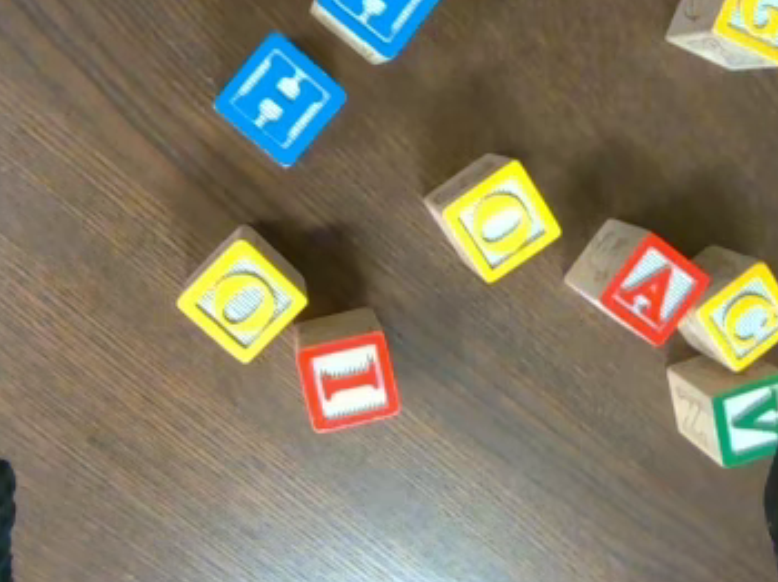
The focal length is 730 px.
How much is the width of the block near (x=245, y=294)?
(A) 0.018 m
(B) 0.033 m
B
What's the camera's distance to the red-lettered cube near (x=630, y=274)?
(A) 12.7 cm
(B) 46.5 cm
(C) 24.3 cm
C
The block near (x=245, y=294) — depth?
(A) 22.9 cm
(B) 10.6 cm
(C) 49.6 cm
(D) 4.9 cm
A
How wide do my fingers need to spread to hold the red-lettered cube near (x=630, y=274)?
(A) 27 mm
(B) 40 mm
B
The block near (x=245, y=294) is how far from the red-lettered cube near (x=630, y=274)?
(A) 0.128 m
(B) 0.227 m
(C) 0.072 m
A
